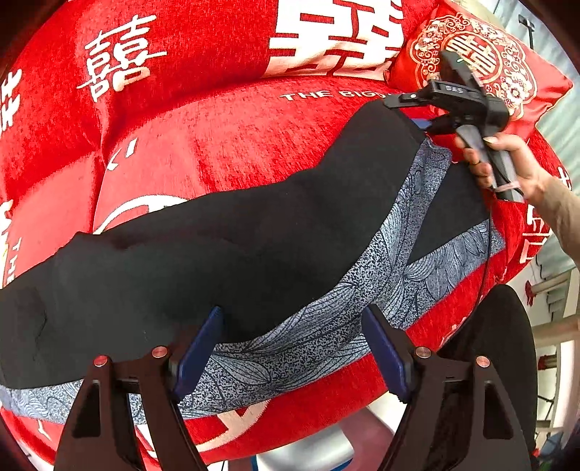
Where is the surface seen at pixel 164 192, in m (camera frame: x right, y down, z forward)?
(-0.136, -0.058, 0.208)

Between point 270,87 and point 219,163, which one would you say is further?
point 270,87

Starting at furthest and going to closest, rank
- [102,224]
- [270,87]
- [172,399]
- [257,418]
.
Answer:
[270,87] → [102,224] → [257,418] → [172,399]

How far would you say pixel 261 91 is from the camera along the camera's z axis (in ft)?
1.07

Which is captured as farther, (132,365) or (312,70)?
(312,70)

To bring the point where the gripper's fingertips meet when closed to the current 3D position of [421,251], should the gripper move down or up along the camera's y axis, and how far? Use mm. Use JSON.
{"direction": "up", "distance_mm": 30}

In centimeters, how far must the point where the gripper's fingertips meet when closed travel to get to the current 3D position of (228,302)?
3.9

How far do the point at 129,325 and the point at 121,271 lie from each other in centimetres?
4.0

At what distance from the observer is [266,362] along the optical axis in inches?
5.36

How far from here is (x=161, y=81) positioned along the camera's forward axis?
24.5cm

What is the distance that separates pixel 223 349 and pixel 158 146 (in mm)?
282

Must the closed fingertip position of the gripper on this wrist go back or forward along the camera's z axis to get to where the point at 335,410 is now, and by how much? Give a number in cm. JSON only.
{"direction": "forward", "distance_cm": 2.7}

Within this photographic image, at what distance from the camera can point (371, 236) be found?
0.16 metres

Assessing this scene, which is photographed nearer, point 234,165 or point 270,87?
point 234,165

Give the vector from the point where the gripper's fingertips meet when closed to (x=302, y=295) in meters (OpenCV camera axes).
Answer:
(0.007, -0.004, 0.009)

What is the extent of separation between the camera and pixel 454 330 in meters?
0.21

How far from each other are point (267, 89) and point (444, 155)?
12.31 inches

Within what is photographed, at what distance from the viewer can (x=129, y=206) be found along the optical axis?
0.20m

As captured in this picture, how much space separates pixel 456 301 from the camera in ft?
0.67

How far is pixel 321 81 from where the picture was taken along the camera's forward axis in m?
0.37

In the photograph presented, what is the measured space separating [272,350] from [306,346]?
0.078 ft

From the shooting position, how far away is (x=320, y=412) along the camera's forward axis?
0.15 meters

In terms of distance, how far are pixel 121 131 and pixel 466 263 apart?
0.57 meters

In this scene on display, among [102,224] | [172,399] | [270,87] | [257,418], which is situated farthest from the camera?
[270,87]

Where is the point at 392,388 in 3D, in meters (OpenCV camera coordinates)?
(0.039, 0.055, 0.067)

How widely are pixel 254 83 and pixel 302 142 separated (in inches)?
8.77

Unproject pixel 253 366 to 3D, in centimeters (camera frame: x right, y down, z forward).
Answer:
(-2.6, 8.0, 13.3)
